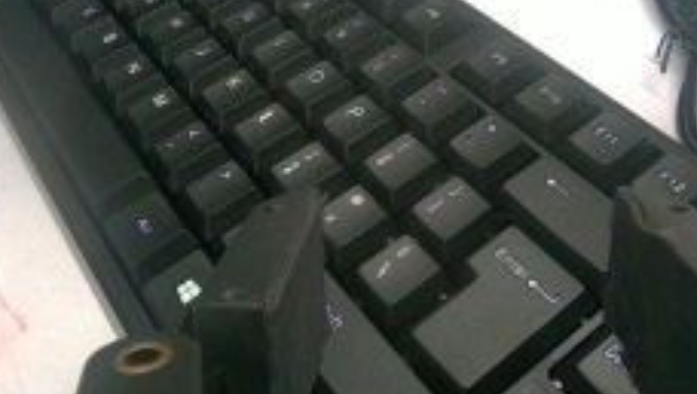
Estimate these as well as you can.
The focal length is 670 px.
Checking: how far is the point at x=637, y=322 from my camera right now?
=> The point at x=637, y=322 sits about 3.4 inches away.
What's the as-the-crow-flies distance from the point at x=637, y=322 to the point at x=298, y=343?
=> About 1.8 inches.
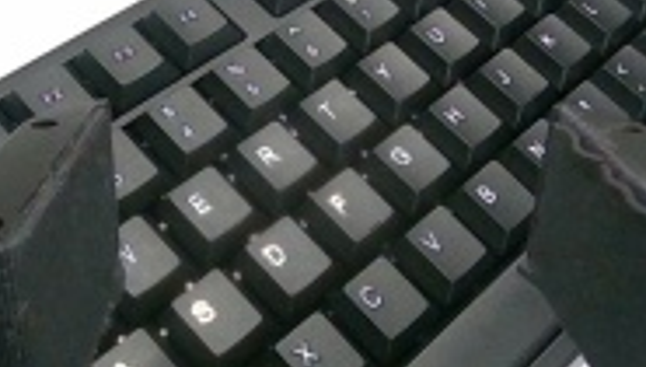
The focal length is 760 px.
Checking: how far is the point at x=57, y=267 from my camera right now?
=> The point at x=57, y=267 sits about 3.4 inches away.
What's the as-the-crow-flies distance from the point at x=452, y=106 to the point at x=605, y=200?
=> About 3.5 inches.
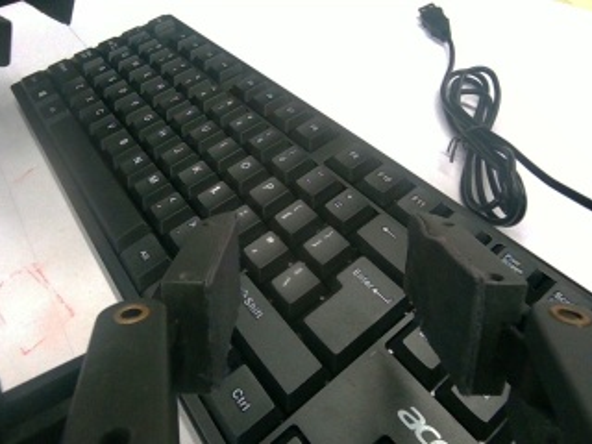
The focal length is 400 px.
Checking: how far is the point at x=515, y=361 from my camera right now?
=> The point at x=515, y=361 sits about 2.7 inches away.
What's the as-the-crow-flies distance from the point at x=37, y=282 to the point at x=322, y=86?
=> About 7.7 inches.
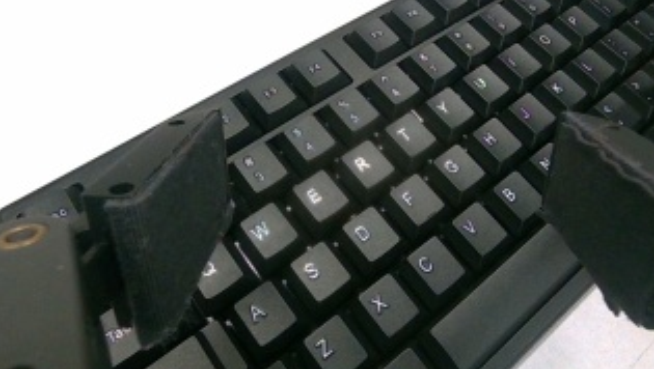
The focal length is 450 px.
Checking: how far is the point at x=46, y=48 from my camera right now?
=> The point at x=46, y=48 sits about 7.4 inches away.
What's the as-the-crow-flies distance from the point at x=567, y=349 to the point at x=466, y=154?
=> About 2.8 inches.
